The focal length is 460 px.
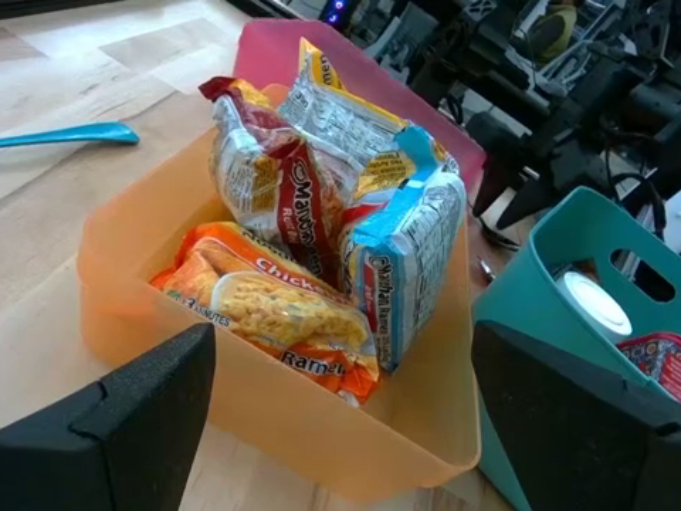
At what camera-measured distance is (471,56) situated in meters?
0.655

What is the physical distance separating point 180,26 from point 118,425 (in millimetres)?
558

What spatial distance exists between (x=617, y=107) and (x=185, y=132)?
0.416m

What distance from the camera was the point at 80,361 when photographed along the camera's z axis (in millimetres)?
200

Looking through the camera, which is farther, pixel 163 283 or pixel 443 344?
pixel 443 344

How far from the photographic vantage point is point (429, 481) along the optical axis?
0.192 m

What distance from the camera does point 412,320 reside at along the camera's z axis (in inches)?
9.86

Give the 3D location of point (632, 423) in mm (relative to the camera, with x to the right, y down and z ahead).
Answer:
(39, 23, 65)

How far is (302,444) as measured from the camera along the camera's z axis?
0.204 m

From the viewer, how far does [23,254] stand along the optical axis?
0.220 m

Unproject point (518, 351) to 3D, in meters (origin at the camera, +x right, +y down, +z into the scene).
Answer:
(0.034, 0.018, 0.090)

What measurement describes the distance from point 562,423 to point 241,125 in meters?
0.221

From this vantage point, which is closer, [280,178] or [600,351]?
[600,351]

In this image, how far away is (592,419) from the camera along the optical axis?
0.234ft

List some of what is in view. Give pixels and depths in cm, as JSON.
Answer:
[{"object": "orange bin", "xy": [129, 284], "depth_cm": 16.6}]

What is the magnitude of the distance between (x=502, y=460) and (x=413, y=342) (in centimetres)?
8.1

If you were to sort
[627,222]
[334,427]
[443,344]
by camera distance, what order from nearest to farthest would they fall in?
1. [334,427]
2. [443,344]
3. [627,222]

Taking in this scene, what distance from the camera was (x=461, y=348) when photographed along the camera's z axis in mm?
251
